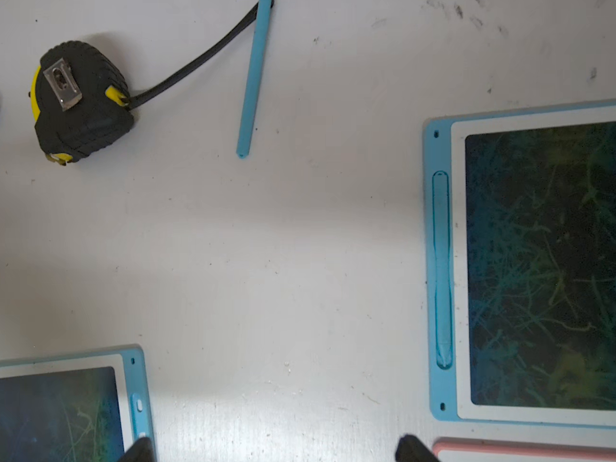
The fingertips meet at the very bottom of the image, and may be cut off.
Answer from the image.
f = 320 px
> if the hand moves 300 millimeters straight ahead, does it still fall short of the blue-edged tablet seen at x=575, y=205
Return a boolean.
false
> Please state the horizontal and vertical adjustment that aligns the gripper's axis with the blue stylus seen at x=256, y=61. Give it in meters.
It's 0.010 meters left and 0.115 meters up in the gripper's frame.
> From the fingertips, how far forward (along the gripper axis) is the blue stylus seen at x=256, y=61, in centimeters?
About 22.4 centimeters.
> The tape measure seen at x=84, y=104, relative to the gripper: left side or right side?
Looks like left.
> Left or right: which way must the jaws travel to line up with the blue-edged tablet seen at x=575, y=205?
That's right.
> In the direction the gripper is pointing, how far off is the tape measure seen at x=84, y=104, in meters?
0.203 meters or so.
